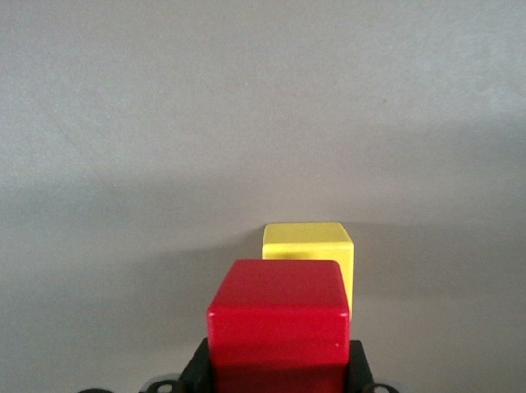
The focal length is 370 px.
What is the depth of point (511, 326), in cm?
28.0
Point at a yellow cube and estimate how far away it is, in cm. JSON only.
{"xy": [308, 251], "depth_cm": 20.8}
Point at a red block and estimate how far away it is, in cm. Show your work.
Position in the image: (276, 339)
Opposite edges: (207, 340), (348, 342)
Size in the image = sqrt((348 - 207)^2 + (342 - 340)^2) = 141 px
True size ≈ 5.1 cm
Depth = focal length * true size / size in the image = 370 * 5.1 / 141 = 13.4 cm
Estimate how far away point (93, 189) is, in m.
0.240
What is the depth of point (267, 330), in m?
0.130
